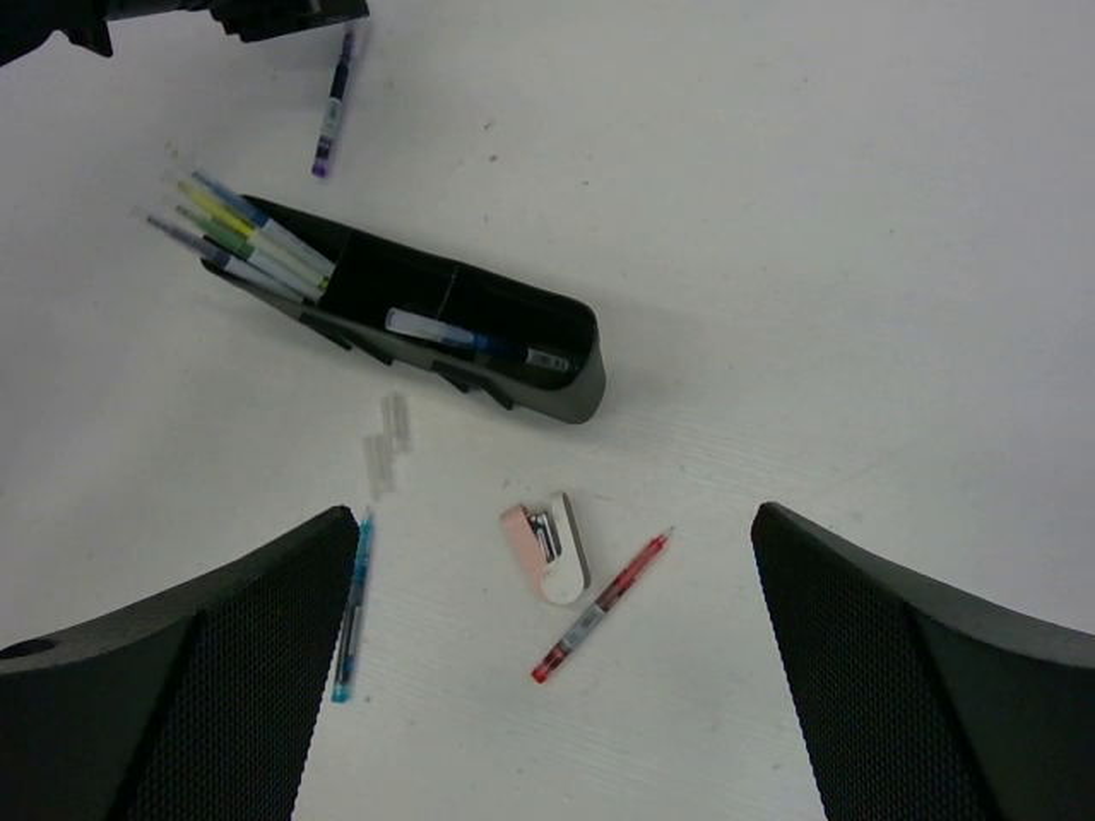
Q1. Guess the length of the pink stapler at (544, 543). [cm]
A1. 5.5

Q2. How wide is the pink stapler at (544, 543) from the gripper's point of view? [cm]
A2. 3.8

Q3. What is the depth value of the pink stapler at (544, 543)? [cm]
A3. 40.1

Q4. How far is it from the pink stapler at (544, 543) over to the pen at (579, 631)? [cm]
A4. 5.8

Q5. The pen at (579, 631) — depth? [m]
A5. 0.404

